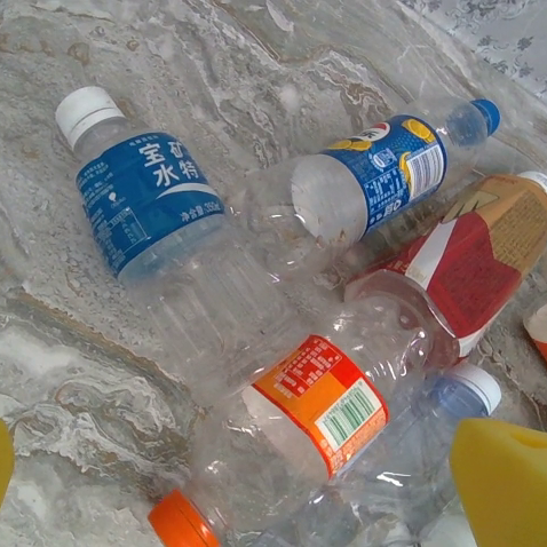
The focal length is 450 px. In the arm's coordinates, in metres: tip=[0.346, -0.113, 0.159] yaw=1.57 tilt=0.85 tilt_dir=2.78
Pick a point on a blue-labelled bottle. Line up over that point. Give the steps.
Blue-labelled bottle: at (144, 196)
Spot straight below the gripper: (121, 434)
Offset right in the image ≈ -0.008 m (measured in the arm's xy plane; from this camera angle, the point appears right of the landing spot)
Offset up in the image ≈ 0.096 m
Image right, in the arm's axes = (cos(yaw), sin(yaw)) = (cos(1.57), sin(1.57)) = (0.001, 1.000)
Image up, in the arm's axes = (-sin(yaw), cos(yaw)) = (-1.000, 0.001)
Move = offset right × image right + offset up × image up = -0.008 × (0.001, 1.000) + 0.096 × (-1.000, 0.001) = (-0.096, -0.008) m
Goal = tip + move = (0.346, -0.113) + (-0.096, -0.008) = (0.250, -0.121) m
Length of the move = √((-0.096)² + (-0.008)²) = 0.096 m
Lined up to begin with (within 0.02 m)? 0.096 ≥ 0.02, so no
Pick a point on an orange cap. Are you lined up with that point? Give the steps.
Orange cap: at (182, 522)
Spot straight below the gripper: (121, 434)
Offset right in the image ≈ 0.022 m
Offset up in the image ≈ -0.034 m
Image right, in the arm's axes = (cos(yaw), sin(yaw)) = (cos(1.57), sin(1.57)) = (0.001, 1.000)
Image up, in the arm's axes = (-sin(yaw), cos(yaw)) = (-1.000, 0.001)
Move = offset right × image right + offset up × image up = 0.022 × (0.001, 1.000) + (-0.034) × (-1.000, 0.001) = (0.034, 0.022) m
Goal = tip + move = (0.346, -0.113) + (0.034, 0.022) = (0.380, -0.091) m
Length of the move = √(0.034² + 0.022²) = 0.040 m
Lined up (within 0.02 m)? 0.040 ≥ 0.02, so no
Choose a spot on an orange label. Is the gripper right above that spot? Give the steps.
Orange label: at (319, 409)
Spot straight below the gripper: (121, 434)
Offset right in the image ≈ 0.077 m
Offset up in the image ≈ 0.011 m
Image right, in the arm's axes = (cos(yaw), sin(yaw)) = (cos(1.57), sin(1.57)) = (0.001, 1.000)
Image up, in the arm's axes = (-sin(yaw), cos(yaw)) = (-1.000, 0.001)
Move = offset right × image right + offset up × image up = 0.077 × (0.001, 1.000) + 0.011 × (-1.000, 0.001) = (-0.011, 0.077) m
Goal = tip + move = (0.346, -0.113) + (-0.011, 0.077) = (0.335, -0.036) m
Length of the move = √((-0.011)² + 0.077²) = 0.078 m
Lined up (within 0.02 m)? 0.078 ≥ 0.02, so no
